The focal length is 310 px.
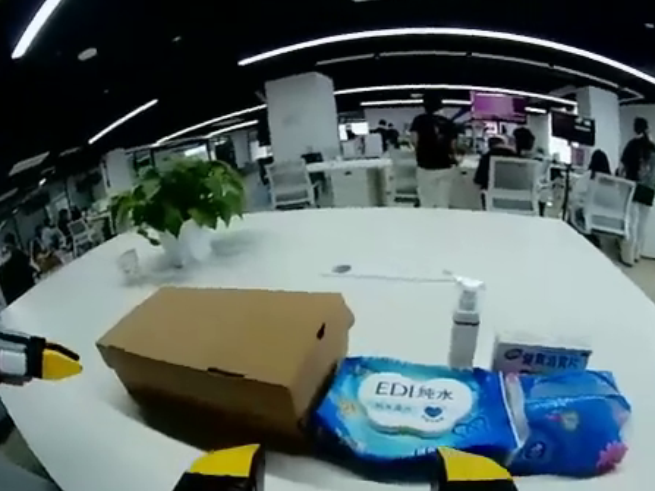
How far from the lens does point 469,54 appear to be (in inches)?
169.28

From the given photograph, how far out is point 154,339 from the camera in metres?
0.295

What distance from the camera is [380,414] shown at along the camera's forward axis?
0.239m

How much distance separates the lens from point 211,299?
0.367 m

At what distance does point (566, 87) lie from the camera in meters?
4.413

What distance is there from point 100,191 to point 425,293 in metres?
6.804

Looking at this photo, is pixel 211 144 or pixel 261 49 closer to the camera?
pixel 261 49

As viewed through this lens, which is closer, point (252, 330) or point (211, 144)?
point (252, 330)

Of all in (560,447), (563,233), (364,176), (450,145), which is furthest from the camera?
(364,176)

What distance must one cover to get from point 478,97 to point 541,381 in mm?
3441

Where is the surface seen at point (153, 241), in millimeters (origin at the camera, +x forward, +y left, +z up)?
(859, 539, 36)

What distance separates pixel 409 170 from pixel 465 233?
242.0cm

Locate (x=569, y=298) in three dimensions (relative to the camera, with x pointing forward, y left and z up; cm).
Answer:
(43.0, -43.4, -7.3)

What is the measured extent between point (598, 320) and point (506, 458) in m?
0.352

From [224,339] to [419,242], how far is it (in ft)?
1.919

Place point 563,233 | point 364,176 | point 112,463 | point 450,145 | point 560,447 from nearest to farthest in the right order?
1. point 560,447
2. point 112,463
3. point 563,233
4. point 450,145
5. point 364,176

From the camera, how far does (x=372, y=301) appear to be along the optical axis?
19.80 inches

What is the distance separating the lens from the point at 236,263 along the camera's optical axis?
77.0 cm

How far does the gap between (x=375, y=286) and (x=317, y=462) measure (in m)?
0.358

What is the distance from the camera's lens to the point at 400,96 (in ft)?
19.408

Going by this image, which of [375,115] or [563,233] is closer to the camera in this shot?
[563,233]

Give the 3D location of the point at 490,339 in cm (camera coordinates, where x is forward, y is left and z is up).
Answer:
(36.5, -22.1, -12.0)

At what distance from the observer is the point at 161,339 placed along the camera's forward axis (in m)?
0.295
